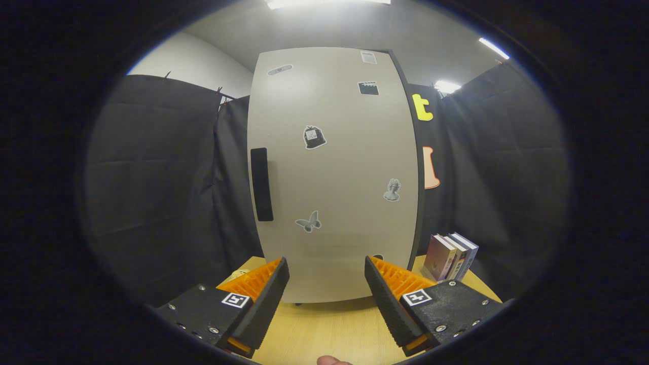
**Question:** How far is the surface at (238, 171) from me, looking through this camera? Roughly is fine.
**Answer:** 935mm

**Question:** Say the depth of the surface at (431, 269). Roughly is fine.
**Answer:** 497mm

**Question:** I need to know if the surface at (446, 194) is closer than 1800mm to the camera. Reply YES or NO.
**Answer:** YES

**Question:** how far apart the surface at (220, 264) and the surface at (431, 269)
Roughly is fine.
**Answer:** 1198mm

**Question:** Estimate the distance between the camera and the surface at (444, 231). Roughly is fine.
**Answer:** 860mm

**Question:** How far off is the surface at (446, 194) from the surface at (431, 88)? Roughly is fine.
**Answer:** 947mm

**Question:** Tell me how far into the scene the surface at (431, 88) sits, measured from the camera. Roughly is fine.
**Answer:** 876mm

